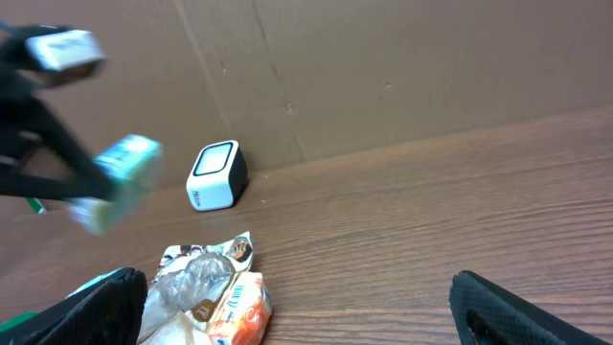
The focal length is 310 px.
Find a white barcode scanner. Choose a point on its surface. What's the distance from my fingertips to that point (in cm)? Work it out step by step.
Where the fingertips would meet: at (303, 285), depth ~ 9.5 cm
White barcode scanner: at (215, 185), depth ~ 55.5 cm
Ahead = object depth - fingertip depth = 55.5 - 9.5 = 46.0 cm
Right of the fingertips ~ -15.7 cm
Down from the fingertips ~ -0.9 cm
Distance = sqrt(ahead**2 + right**2 + down**2) = sqrt(46.0**2 + (-15.7)**2 + (-0.9)**2) = 48.6 cm
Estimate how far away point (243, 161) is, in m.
0.64
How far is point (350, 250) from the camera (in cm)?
37.8
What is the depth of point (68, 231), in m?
0.70
